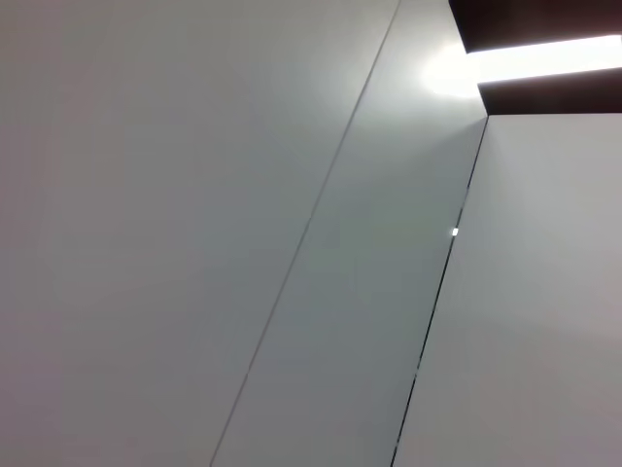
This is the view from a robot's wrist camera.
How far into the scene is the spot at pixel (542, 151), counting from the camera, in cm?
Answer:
105.6 cm
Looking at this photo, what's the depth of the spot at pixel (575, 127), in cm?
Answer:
105.1 cm
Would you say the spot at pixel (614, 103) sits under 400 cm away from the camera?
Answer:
yes
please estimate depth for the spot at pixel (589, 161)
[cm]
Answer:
100.6 cm
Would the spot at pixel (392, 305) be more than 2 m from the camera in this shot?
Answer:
no
